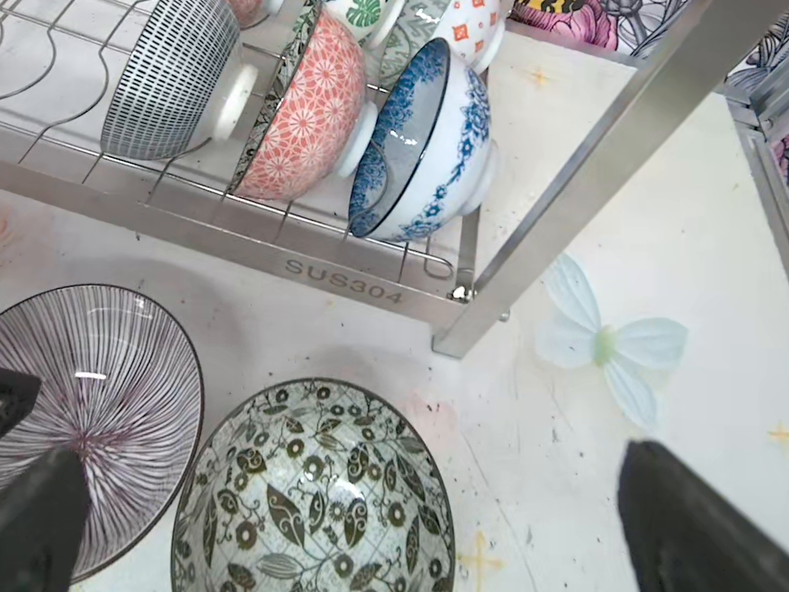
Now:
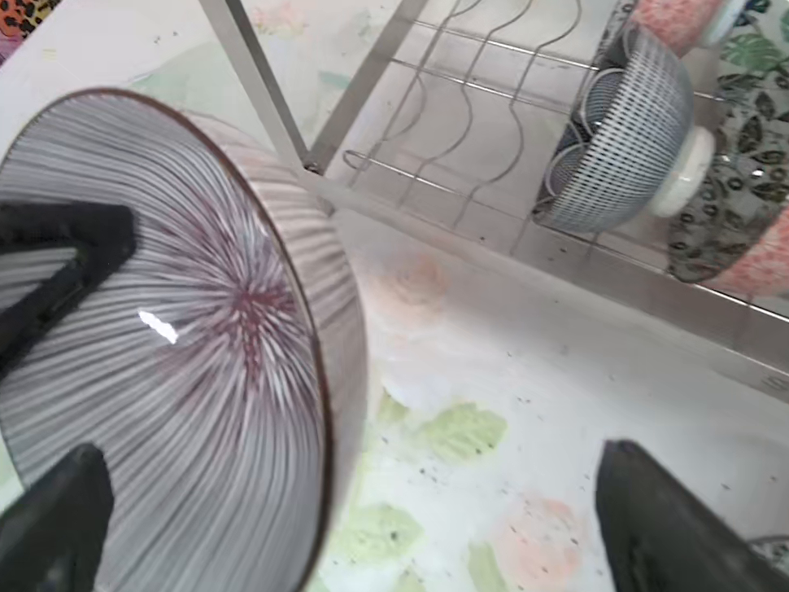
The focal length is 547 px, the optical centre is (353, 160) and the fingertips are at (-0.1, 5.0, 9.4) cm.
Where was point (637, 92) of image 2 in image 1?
[175, 12]
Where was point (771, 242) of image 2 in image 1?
[275, 138]
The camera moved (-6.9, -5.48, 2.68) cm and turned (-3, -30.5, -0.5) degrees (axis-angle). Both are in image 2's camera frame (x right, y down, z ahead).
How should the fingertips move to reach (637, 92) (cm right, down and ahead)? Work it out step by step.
Match in image 1: (175, 12)
Lens distortion: small
Corrected for the turn = (175, 12) rotated by (3, 30.5, 0.5) degrees = (475, -16)
Disparity in x = 475 - 637 = -162 px
Pixels from centre = 475 - 353 = 122 px
Depth = (focal length * move right - pixels from centre * move ahead) / disparity = (547 * (-6.9) - 122 * 2.68) / (-162) = (-3774.3 - 326.96) / (-162) = -4101.26 / (-162) = 25.3 cm
Right of the camera: about 13.2 cm
Down from the camera: about -3.0 cm
Offset = (right, down, depth) - fingertips = (13.2, -3.0, 25.3) - (-0.1, 5.0, 9.4) = (13.3, -8.0, 15.9) cm
Is that point where the fingertips would close? no
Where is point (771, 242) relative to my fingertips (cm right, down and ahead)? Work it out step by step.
Match in image 1: (275, 138)
Lens distortion: small
Corrected for the turn = (275, 138) rotated by (3, 30.5, 0.5) degrees = (579, 107)
Disparity in x = 579 - 771 = -192 px
Pixels from centre = 579 - 353 = 226 px
Depth = (focal length * move right - pixels from centre * move ahead) / disparity = (547 * (-6.9) - 226 * 2.68) / (-192) = (-3774.3 - 605.68) / (-192) = -4379.98 / (-192) = 22.8 cm
Right of the camera: about 17.5 cm
Down from the camera: about 3.1 cm
Offset = (right, down, depth) - fingertips = (17.5, 3.1, 22.8) - (-0.1, 5.0, 9.4) = (17.6, -1.9, 13.4) cm
Is that point where the fingertips would close? no
